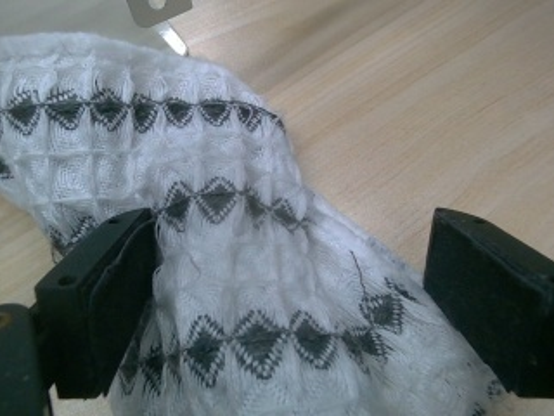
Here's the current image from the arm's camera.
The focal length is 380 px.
<question>Which is the closer of the two, the spot at (267, 42) or the spot at (196, 219)?
A) the spot at (196, 219)
B) the spot at (267, 42)</question>
<answer>A</answer>
<question>The spot at (319, 91) and the cloth at (217, 174): which is further from the camera?
A) the spot at (319, 91)
B) the cloth at (217, 174)</question>
<answer>A</answer>
<question>So how far away from us is the spot at (109, 323) in this picture?
A) 11.6 cm
B) 6.4 cm</question>
<answer>B</answer>
<question>Tell me the depth offset from the spot at (549, 387) to the spot at (369, 47).
A) 2.5 cm
B) 9.6 cm
C) 4.9 cm</question>
<answer>B</answer>
<question>What is the distance between the camera and the spot at (364, 189)?
A) 23.7 cm
B) 12.8 cm</question>
<answer>B</answer>
<question>What is the true 3D distance from the spot at (196, 219) to the cloth at (217, 174)?</question>
<answer>1.2 cm</answer>
<question>What's the length of the vector from the spot at (369, 47) to the spot at (267, 42)?
A) 4.4 cm
B) 15.6 cm
C) 8.3 cm
D) 29.4 cm</question>
<answer>A</answer>
